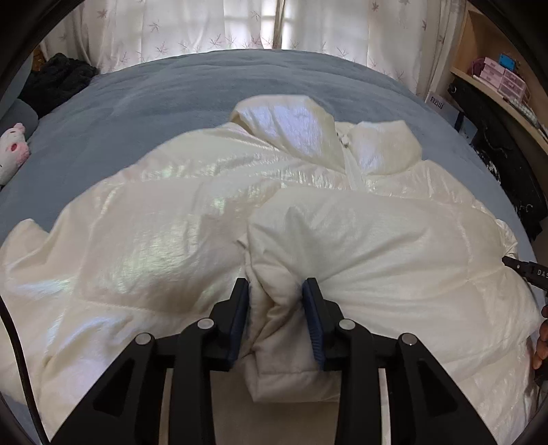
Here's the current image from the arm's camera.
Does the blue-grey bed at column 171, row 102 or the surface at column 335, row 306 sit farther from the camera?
blue-grey bed at column 171, row 102

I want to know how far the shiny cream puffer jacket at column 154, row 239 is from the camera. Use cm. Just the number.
11.8

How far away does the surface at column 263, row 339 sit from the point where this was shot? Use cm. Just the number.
9.7

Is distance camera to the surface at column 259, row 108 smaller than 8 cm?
No

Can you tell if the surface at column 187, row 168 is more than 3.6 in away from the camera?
Yes

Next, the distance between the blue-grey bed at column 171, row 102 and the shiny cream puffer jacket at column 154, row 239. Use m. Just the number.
0.307

